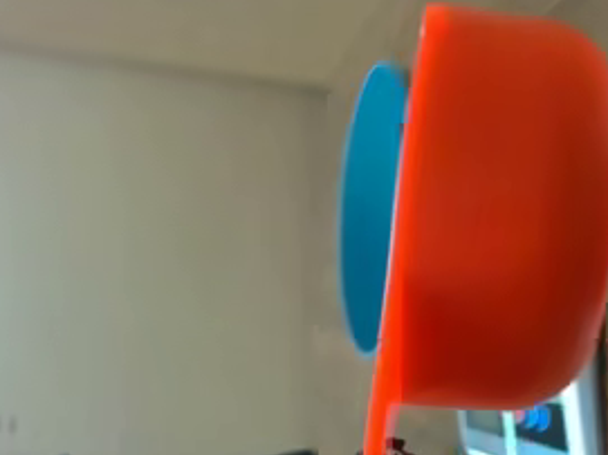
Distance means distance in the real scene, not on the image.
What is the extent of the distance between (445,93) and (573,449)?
0.984ft

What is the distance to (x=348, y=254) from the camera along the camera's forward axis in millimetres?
489

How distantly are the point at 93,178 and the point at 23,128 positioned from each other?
0.399 feet

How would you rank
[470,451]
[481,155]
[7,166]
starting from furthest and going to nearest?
[7,166] > [470,451] > [481,155]

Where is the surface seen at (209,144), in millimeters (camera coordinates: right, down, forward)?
(-145, -131, 1177)

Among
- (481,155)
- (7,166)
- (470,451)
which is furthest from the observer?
(7,166)

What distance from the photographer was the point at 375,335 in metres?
0.432

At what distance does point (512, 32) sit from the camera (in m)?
0.092

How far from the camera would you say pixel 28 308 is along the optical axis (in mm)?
1155

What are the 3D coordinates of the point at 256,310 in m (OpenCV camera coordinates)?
(-0.072, 0.134, 1.194)

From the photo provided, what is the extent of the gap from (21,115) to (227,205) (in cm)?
33.0

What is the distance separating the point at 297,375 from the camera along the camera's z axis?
1197 millimetres

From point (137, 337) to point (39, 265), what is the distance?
0.183 metres

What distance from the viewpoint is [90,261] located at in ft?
3.818

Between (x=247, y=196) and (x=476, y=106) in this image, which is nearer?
(x=476, y=106)

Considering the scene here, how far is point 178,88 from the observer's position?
116.6cm

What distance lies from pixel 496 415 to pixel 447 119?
1.212 feet

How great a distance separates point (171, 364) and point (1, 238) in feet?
1.040

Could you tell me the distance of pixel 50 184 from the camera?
1.150 meters

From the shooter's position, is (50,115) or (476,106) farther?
(50,115)

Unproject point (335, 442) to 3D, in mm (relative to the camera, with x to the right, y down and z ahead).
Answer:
(43, 278, 939)

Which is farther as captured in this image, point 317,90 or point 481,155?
point 317,90

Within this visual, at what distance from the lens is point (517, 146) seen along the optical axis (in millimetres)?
88
